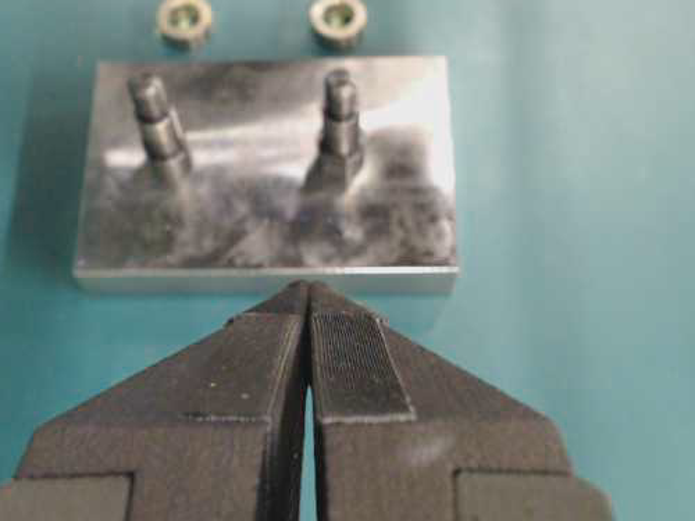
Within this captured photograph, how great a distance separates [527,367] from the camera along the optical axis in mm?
349

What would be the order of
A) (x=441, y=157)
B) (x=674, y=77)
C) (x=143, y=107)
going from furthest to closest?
(x=674, y=77) > (x=441, y=157) > (x=143, y=107)

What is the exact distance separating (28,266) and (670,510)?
272 millimetres

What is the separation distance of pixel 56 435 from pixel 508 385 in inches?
11.05

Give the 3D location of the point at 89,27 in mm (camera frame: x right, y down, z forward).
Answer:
(-123, -112, 421)

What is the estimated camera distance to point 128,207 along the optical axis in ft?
1.16

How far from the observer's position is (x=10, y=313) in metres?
0.36

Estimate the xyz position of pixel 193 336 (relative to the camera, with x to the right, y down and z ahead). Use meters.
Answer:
(-0.062, 0.031, 0.355)

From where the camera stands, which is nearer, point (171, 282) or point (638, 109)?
point (171, 282)

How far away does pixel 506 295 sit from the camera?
36.3cm

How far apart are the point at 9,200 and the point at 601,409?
0.26 meters

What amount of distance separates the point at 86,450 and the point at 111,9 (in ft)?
1.25

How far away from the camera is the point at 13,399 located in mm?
345

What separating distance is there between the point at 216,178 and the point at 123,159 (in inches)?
1.57

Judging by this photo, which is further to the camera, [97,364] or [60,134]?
[60,134]

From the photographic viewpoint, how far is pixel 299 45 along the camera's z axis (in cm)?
41.6

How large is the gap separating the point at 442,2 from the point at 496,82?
2.05 inches

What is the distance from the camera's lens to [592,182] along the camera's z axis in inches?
15.13

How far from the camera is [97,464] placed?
8.0 centimetres

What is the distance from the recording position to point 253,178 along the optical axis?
358mm

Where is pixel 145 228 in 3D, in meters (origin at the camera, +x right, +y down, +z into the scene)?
(-0.080, -0.013, 0.350)

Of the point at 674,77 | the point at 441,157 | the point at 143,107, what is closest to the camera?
the point at 143,107

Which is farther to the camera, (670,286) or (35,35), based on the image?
(35,35)
